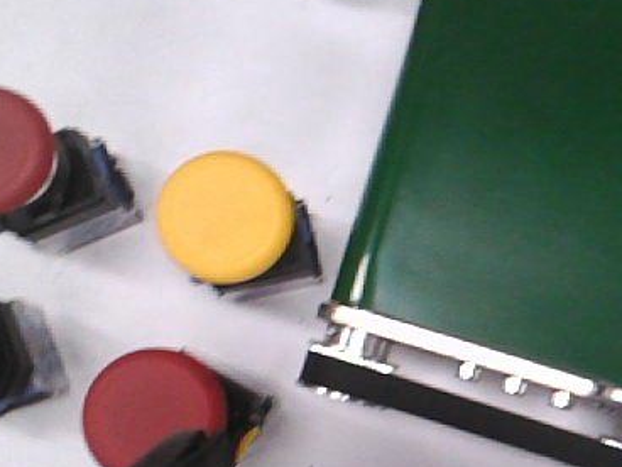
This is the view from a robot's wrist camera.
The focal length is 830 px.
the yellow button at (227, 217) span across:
3.8 centimeters
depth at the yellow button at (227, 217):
23.3 centimeters
